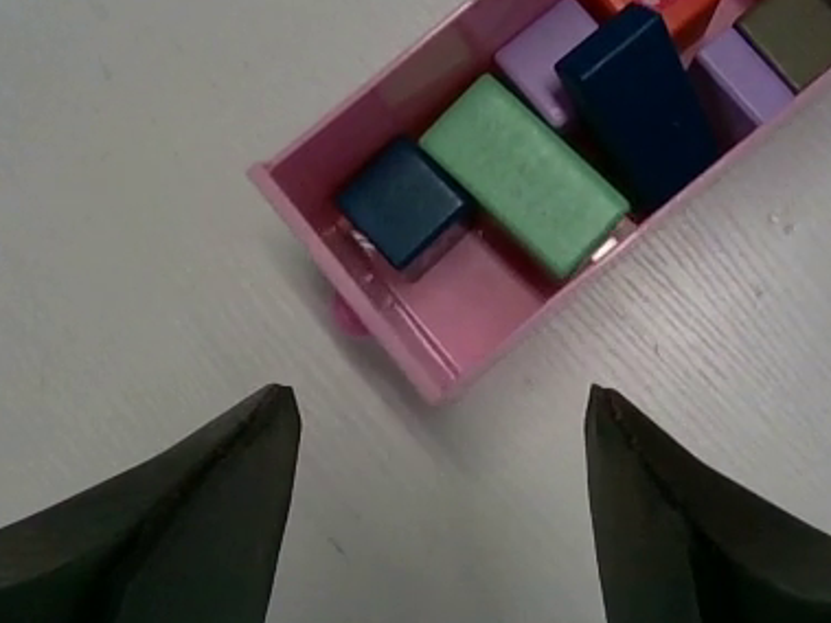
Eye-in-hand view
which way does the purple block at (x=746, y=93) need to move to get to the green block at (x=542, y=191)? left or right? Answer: left
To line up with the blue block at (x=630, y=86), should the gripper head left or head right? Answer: right
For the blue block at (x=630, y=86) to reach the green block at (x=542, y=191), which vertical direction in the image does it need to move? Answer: down
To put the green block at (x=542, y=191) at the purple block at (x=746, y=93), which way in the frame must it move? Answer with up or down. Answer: up
